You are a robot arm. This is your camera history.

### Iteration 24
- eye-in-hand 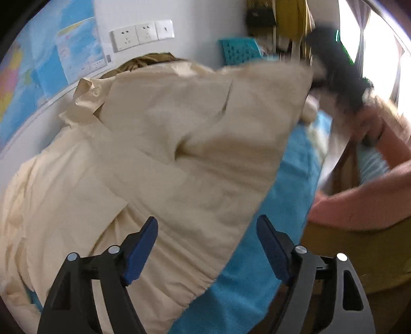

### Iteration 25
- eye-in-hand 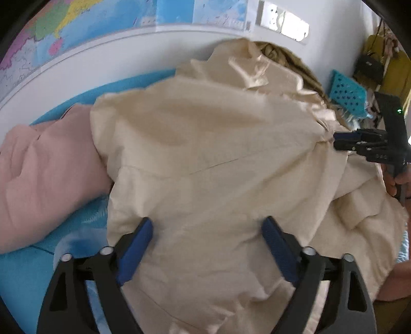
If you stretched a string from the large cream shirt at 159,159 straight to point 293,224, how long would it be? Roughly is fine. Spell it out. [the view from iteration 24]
one hundred eighty-two millimetres

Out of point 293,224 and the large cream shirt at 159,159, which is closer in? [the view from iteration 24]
point 293,224

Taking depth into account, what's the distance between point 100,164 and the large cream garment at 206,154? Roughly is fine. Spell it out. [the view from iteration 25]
one hundred six millimetres

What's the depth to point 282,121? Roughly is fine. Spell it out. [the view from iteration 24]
one hundred thirty-five millimetres

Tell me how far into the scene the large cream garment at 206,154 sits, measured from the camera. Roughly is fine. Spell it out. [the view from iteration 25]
one hundred thirty-five millimetres

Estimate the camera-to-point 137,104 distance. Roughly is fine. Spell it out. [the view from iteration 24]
two hundred twenty-three millimetres

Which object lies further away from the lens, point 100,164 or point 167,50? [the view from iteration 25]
point 167,50

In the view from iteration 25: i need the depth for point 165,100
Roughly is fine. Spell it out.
one hundred thirty-nine millimetres

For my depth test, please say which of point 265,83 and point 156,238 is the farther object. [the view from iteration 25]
point 265,83

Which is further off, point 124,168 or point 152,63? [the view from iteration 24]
point 152,63

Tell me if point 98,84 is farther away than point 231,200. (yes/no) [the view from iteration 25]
yes

